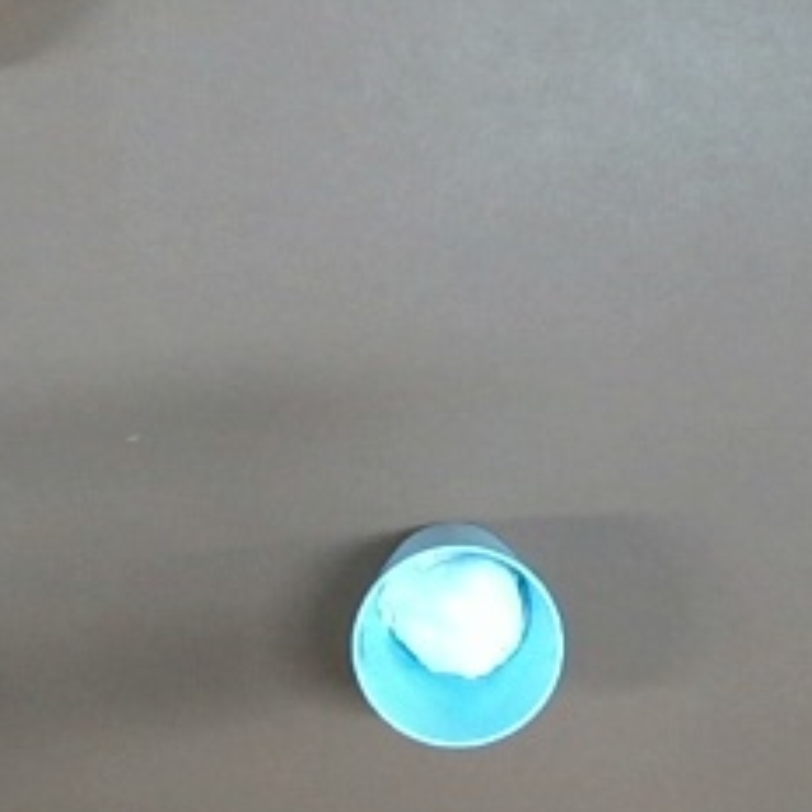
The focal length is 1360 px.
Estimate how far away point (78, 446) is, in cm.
55.8
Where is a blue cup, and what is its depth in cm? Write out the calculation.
Position in the image: (446, 708)
Opposite edges: (381, 717), (527, 571)
Span in the image = sqrt((527 - 381)^2 + (717 - 571)^2) = 206 px
True span ≈ 8.5 cm
Distance = focal length * true span / span in the image = 1360 * 8.5 / 206 = 56.1 cm
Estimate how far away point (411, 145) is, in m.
0.530
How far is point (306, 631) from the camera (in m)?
0.577
